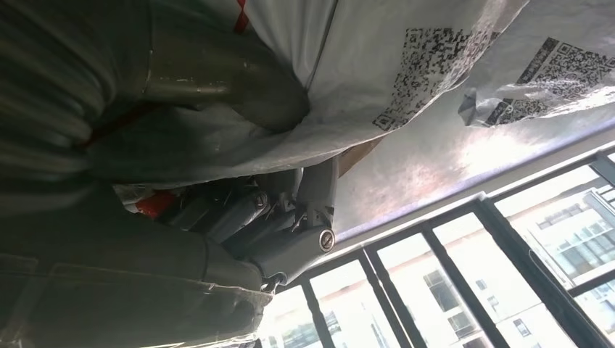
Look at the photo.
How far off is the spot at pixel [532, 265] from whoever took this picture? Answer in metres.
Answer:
Approximately 2.479 metres.
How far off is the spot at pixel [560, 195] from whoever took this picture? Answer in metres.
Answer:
Approximately 2.764 metres.
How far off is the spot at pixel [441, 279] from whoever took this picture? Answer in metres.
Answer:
Approximately 2.599 metres.
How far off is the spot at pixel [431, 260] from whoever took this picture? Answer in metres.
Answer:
Approximately 2.686 metres.
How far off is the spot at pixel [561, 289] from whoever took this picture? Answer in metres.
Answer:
Approximately 2.358 metres.
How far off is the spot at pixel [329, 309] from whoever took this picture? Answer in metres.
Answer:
Approximately 2.645 metres.
